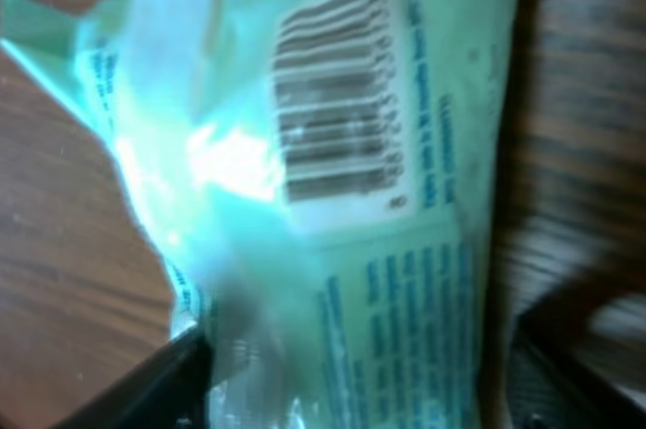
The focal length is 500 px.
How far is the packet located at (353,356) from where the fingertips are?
0.017 m

